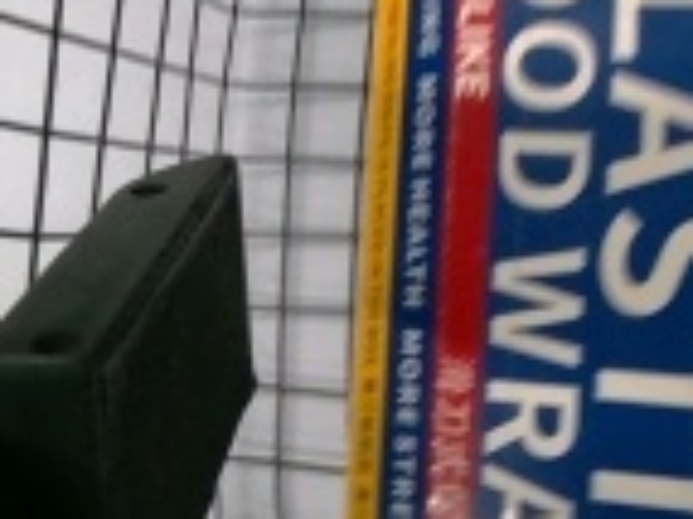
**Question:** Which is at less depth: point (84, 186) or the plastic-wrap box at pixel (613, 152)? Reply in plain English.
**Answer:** From the camera's viewpoint, the closer of point (84, 186) and the plastic-wrap box at pixel (613, 152) is the plastic-wrap box at pixel (613, 152).

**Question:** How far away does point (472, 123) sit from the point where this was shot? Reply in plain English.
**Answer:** The distance between the lens and point (472, 123) is 0.113m.

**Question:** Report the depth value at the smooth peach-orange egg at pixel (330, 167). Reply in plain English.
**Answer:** The camera can't see the smooth peach-orange egg from here.

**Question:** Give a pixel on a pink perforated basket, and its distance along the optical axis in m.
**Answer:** I'd need a view that shows the pink perforated basket, and this one doesn't.

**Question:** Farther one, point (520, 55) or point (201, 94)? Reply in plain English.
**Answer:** Of the two, point (520, 55) and point (201, 94), the farther is point (201, 94).

